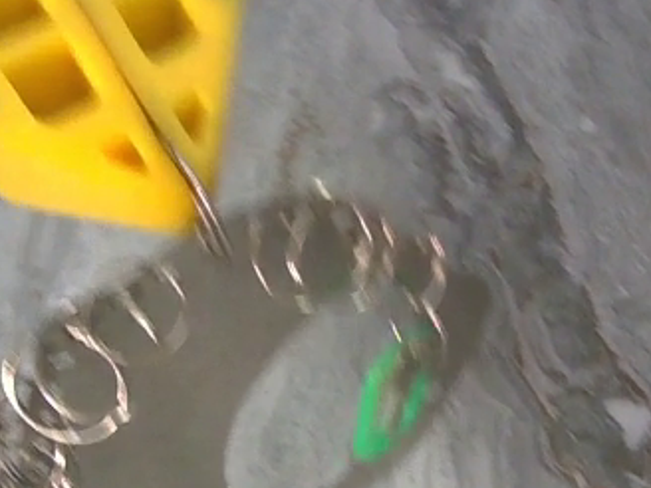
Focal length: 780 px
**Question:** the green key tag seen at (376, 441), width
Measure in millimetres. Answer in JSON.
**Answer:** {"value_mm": 25}

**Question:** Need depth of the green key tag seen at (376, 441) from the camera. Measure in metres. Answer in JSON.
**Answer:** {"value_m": 0.301}

